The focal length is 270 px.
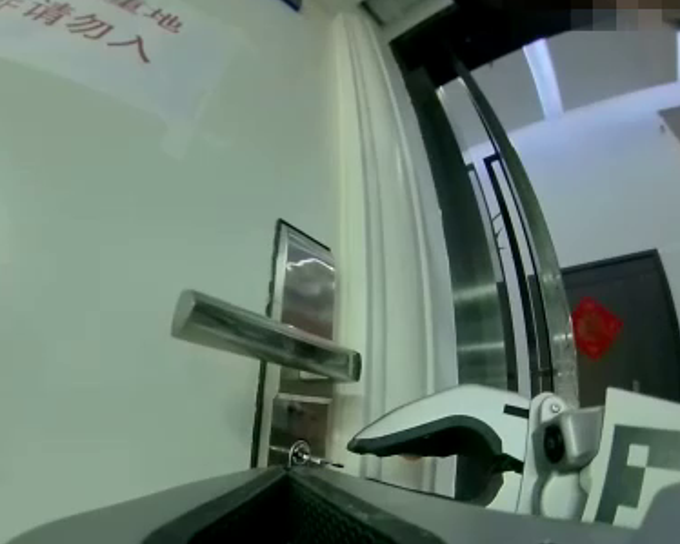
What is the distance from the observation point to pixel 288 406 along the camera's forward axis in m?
0.183

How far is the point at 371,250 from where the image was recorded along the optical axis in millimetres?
305

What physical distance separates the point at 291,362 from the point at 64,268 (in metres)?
0.141

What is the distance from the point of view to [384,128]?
45.8 cm

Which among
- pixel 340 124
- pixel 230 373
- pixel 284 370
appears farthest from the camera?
pixel 340 124

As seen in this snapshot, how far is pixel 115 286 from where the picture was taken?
0.417ft

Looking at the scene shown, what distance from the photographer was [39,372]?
7.9 centimetres

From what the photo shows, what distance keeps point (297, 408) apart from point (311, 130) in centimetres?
33.7

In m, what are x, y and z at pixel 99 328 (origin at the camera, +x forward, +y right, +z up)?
(0.112, -0.131, -0.025)

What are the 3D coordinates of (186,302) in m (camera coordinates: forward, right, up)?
(0.098, -0.061, -0.010)

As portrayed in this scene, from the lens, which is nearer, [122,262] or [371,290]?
[122,262]

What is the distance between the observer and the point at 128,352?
12.0 cm

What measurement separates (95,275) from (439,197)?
2.388 ft

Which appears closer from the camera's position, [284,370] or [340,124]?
[284,370]

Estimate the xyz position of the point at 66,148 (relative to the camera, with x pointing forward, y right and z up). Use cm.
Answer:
(12.3, -16.7, 9.4)

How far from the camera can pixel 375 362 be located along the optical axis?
0.250m

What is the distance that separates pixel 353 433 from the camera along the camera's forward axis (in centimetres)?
21.2

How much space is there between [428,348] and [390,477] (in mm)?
146

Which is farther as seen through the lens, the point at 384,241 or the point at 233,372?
the point at 384,241

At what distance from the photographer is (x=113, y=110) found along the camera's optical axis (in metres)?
0.156

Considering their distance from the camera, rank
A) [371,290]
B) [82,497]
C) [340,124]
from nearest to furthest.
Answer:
[82,497] < [371,290] < [340,124]

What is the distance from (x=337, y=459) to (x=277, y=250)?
0.191m

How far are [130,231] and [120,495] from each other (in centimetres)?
16.2
